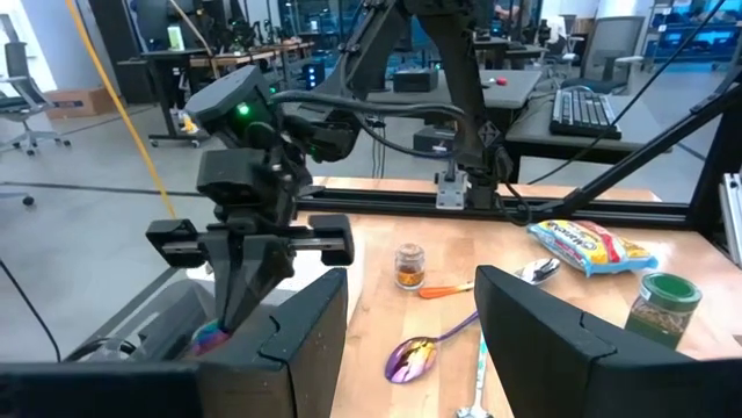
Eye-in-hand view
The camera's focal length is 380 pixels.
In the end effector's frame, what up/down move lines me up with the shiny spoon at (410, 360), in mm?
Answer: Down 233 mm
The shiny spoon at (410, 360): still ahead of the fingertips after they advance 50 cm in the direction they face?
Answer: No
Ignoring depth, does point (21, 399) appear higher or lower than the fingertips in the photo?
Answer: Lower
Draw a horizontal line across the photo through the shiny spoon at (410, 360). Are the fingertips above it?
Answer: Yes
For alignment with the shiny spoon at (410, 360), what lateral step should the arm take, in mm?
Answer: Right 29 mm
